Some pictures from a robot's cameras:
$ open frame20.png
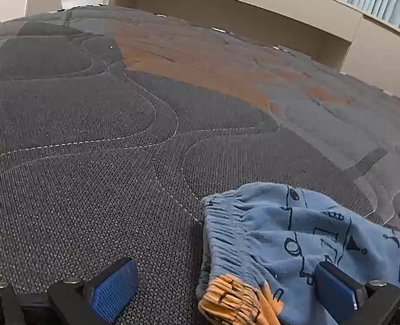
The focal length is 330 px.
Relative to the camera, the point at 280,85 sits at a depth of 25.6 inches.
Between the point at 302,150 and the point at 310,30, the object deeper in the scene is the point at 310,30.
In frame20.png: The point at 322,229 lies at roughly 7.4 inches from the camera.
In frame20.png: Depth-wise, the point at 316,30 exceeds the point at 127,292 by 66.3 inches.
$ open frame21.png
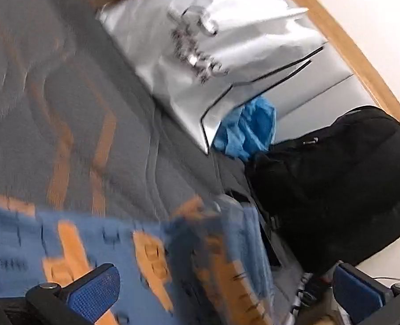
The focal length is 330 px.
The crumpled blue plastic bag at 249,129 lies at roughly 35.0 inches from the camera.
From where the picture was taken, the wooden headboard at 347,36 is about 45.2 inches away.
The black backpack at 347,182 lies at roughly 25.1 inches from the camera.
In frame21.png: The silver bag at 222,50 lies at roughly 20.7 inches from the camera.
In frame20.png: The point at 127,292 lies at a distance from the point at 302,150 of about 11.5 inches.
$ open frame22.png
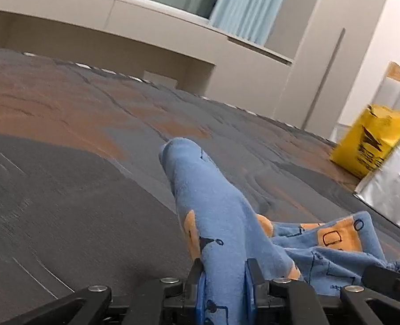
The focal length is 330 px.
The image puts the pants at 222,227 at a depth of 5.9 inches.
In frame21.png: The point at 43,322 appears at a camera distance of 2.9 inches.
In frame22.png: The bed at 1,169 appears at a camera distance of 14.2 inches.
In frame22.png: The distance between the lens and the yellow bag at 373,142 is 35.3 inches.
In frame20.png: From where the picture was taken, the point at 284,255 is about 6.4 inches away.
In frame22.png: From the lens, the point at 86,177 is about 16.6 inches away.
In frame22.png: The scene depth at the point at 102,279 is 10.4 inches.
